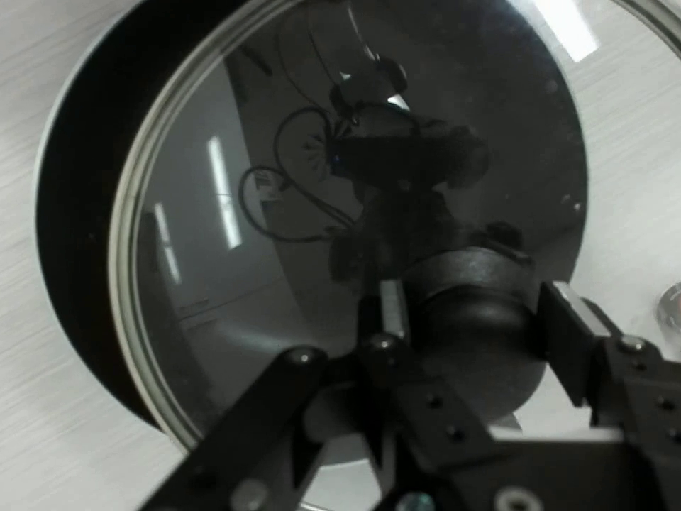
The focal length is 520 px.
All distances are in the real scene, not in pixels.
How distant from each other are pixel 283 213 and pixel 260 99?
0.041 metres

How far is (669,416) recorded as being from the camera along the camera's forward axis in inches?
3.53

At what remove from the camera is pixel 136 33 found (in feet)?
0.586

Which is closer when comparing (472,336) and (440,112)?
(472,336)

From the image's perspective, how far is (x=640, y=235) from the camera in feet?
1.268

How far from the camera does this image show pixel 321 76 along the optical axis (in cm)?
18.2

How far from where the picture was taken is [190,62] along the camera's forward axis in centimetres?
17.7

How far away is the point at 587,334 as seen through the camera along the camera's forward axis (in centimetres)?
13.1

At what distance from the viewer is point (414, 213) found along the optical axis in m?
0.196

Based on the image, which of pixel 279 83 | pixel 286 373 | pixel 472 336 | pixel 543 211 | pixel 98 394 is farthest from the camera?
pixel 98 394

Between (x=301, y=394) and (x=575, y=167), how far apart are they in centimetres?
15.3

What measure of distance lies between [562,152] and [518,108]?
2.6 cm

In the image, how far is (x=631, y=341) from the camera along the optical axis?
122mm

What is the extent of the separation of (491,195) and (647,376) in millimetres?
106

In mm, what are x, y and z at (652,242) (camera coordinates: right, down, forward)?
(243, -10, 390)

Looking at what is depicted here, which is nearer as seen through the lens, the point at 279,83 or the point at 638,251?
the point at 279,83

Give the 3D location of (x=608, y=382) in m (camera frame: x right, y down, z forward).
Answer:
(0.061, 0.029, 0.115)

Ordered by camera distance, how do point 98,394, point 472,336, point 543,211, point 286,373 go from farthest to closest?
point 98,394, point 543,211, point 472,336, point 286,373

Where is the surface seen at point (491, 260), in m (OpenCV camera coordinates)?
(0.048, 0.002, 0.162)

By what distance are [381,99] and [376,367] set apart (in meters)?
0.107

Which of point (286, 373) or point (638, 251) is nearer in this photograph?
point (286, 373)

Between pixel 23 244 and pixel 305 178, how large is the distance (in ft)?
0.700

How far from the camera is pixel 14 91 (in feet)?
0.941
